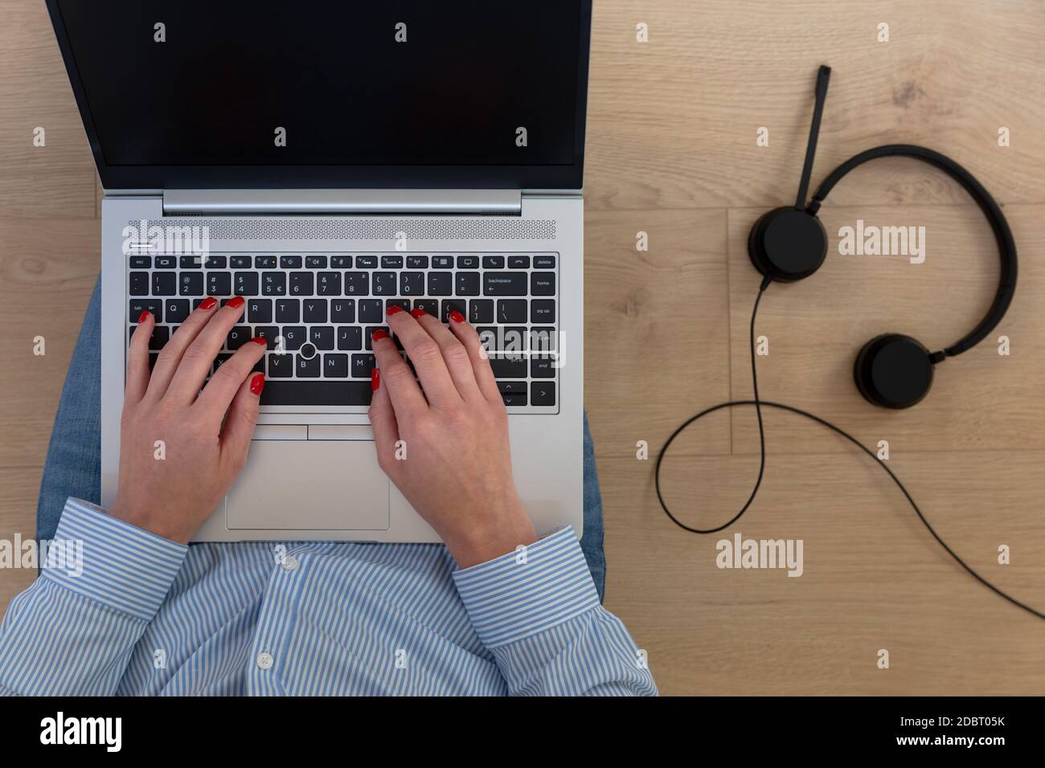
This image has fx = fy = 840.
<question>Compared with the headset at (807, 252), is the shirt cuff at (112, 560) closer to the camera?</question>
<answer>yes</answer>
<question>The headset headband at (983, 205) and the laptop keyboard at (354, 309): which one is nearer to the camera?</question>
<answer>the laptop keyboard</answer>
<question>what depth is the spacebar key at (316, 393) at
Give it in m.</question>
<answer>0.557 meters</answer>
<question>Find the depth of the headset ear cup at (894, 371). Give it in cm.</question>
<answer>68.8 centimeters</answer>
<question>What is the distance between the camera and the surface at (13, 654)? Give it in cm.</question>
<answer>52.1 centimeters</answer>
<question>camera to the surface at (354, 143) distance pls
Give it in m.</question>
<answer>0.542 meters</answer>
